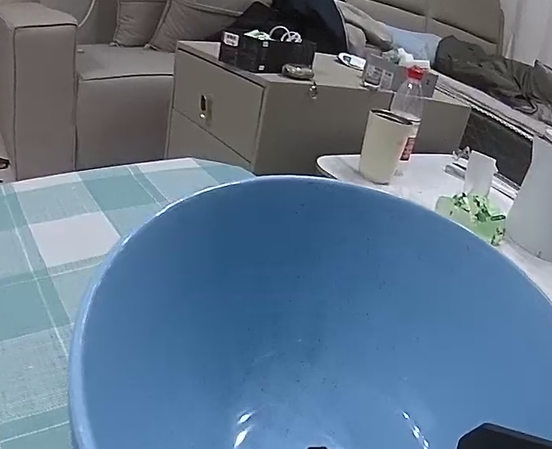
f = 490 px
<question>Depth check: which is nearer the camera, the spot at column 359, row 372 or the spot at column 179, row 182?</question>
<answer>the spot at column 359, row 372</answer>
<question>What's the distance to the spot at column 123, row 3 from the camera position?</question>
<answer>approximately 168.5cm</answer>
<question>Measure how far the spot at column 67, row 227 and the spot at column 254, row 319 are from each other.</question>
<answer>approximately 31.9cm</answer>
<question>Find the distance between the spot at column 254, row 319 and the camera.</question>
<answer>approximately 17.8cm</answer>
<question>depth from camera for the spot at column 67, row 227</question>
<answer>approximately 43.4cm</answer>
